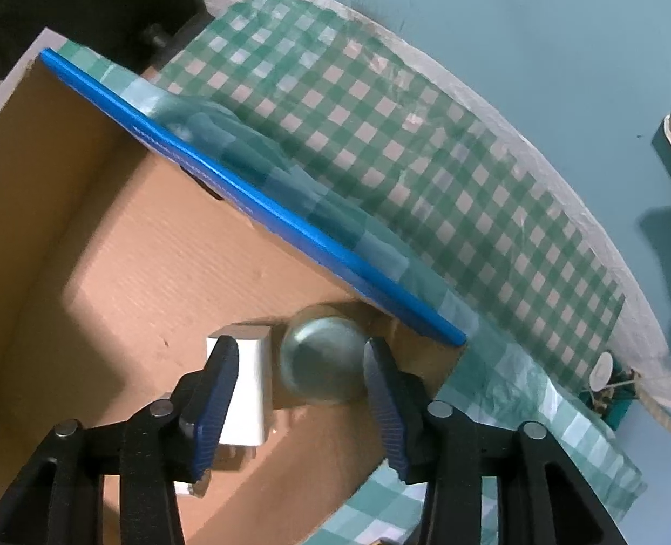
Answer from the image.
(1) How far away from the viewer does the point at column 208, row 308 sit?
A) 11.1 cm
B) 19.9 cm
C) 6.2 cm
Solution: B) 19.9 cm
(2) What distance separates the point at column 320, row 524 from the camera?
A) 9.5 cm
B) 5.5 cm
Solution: A) 9.5 cm
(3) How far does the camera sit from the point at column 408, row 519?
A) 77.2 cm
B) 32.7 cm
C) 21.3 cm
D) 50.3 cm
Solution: C) 21.3 cm
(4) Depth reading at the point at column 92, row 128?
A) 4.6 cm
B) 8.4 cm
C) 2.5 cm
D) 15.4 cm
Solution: D) 15.4 cm
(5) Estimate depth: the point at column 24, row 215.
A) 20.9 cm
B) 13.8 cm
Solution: B) 13.8 cm
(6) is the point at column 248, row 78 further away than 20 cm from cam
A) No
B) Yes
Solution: B) Yes
